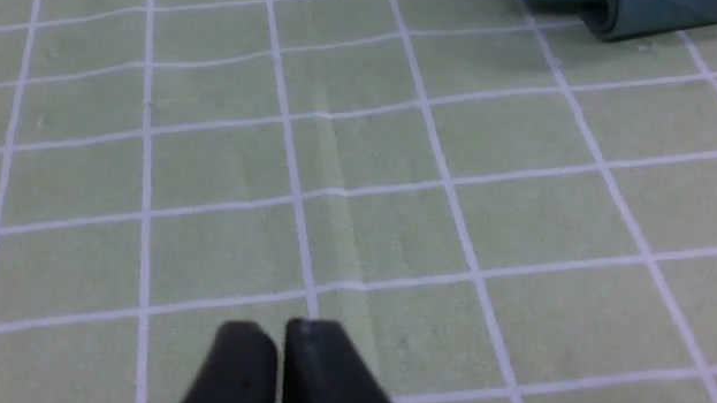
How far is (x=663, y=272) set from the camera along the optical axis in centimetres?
30.2

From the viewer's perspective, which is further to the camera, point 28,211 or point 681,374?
point 28,211

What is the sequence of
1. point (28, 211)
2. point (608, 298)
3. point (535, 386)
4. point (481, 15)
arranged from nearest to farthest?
point (535, 386) → point (608, 298) → point (28, 211) → point (481, 15)

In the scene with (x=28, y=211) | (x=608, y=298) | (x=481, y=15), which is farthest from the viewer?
(x=481, y=15)

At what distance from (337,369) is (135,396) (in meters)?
0.182

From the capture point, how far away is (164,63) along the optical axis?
38.0 cm

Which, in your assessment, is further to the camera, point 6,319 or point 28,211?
point 28,211

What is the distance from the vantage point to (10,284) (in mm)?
301

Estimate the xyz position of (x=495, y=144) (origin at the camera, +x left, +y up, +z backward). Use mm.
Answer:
(-44, 19, -342)

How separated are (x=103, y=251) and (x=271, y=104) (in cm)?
8.4

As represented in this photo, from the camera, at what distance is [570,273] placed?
0.301 meters

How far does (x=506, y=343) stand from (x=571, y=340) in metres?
0.017

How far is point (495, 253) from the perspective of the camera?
30.7 centimetres

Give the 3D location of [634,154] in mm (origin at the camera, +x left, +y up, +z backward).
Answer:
(-86, 15, -337)

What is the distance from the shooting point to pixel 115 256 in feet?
1.015

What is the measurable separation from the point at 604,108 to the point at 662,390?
113 millimetres

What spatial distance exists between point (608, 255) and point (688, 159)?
2.01 inches

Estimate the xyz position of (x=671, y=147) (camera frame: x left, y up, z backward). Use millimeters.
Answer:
(-98, 17, -340)

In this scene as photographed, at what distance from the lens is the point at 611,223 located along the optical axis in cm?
31.5

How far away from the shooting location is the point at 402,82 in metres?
0.367

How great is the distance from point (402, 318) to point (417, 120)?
0.086 meters

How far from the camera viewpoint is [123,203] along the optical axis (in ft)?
1.069

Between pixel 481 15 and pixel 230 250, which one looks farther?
pixel 481 15
